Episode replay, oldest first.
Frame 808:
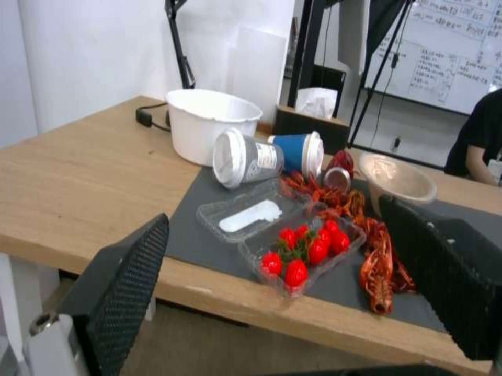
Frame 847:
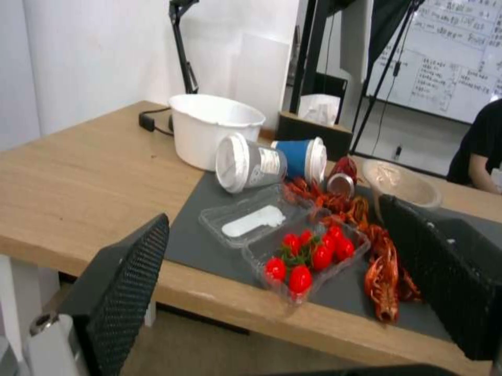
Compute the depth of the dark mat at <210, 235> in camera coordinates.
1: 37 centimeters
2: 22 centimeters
1: 37 centimeters
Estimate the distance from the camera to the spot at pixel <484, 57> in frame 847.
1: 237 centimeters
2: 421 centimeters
1: 237 centimeters
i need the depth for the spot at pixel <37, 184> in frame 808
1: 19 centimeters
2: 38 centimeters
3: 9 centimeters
2: 38 centimeters
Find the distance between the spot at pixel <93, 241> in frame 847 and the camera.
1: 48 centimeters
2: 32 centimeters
2: 32 centimeters
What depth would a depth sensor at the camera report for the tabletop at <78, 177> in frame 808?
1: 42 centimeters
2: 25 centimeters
1: 42 centimeters
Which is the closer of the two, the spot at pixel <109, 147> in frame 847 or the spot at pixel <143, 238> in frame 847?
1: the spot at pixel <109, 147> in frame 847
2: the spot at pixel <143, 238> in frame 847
2: the spot at pixel <143, 238> in frame 847
